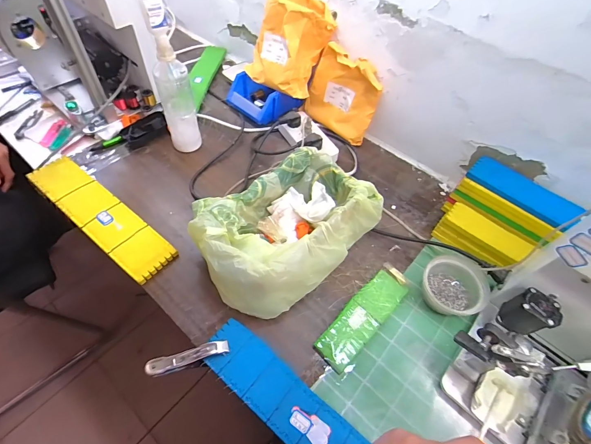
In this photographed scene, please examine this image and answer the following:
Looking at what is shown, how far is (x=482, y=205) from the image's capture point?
0.559 m

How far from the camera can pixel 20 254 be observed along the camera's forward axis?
69.0cm

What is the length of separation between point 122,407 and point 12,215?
654 mm

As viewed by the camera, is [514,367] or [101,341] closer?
[514,367]

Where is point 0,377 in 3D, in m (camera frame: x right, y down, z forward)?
(-0.979, 0.515, 0.976)

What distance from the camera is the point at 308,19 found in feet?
2.092

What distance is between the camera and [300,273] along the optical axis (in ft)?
1.447

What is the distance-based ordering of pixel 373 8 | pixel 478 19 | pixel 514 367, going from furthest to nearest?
pixel 373 8 > pixel 478 19 > pixel 514 367

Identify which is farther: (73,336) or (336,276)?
(73,336)

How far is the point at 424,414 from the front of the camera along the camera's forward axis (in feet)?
1.373

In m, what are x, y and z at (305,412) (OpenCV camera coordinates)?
(0.013, 0.244, 0.387)

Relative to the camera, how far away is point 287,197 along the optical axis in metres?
0.541

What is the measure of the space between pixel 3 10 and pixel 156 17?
1.227 ft

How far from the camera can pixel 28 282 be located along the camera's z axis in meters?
0.700

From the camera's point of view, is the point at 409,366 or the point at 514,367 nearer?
the point at 514,367

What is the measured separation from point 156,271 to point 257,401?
10.35 inches

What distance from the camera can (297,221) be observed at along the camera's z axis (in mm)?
527

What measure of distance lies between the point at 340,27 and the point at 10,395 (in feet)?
4.730

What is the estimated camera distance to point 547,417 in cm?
38.7

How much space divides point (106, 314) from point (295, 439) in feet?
2.894

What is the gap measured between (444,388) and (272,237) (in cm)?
33.5

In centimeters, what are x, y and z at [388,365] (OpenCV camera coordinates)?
(13.7, 21.1, 45.0)

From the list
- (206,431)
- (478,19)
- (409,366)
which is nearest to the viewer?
(409,366)
